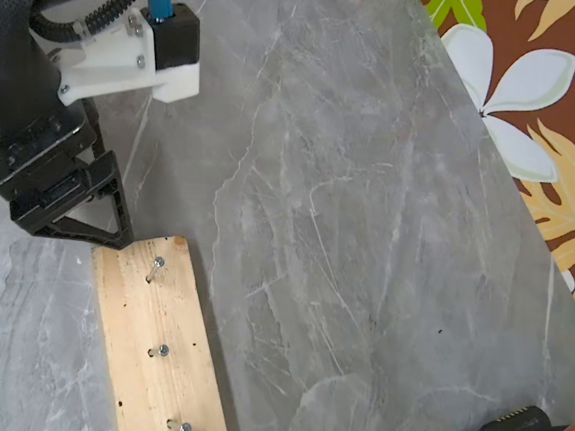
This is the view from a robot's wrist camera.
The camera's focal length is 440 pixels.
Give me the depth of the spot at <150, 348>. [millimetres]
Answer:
The camera is 311 millimetres from the spot at <150, 348>.
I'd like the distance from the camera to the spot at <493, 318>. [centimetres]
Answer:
Somewhere near 53.7 centimetres.
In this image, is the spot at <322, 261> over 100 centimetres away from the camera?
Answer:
no
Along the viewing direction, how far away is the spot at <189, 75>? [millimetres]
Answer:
About 277 millimetres.
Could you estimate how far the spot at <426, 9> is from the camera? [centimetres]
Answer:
Its depth is about 68.6 centimetres.
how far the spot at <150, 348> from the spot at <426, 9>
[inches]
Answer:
Around 23.3 inches, point to point.
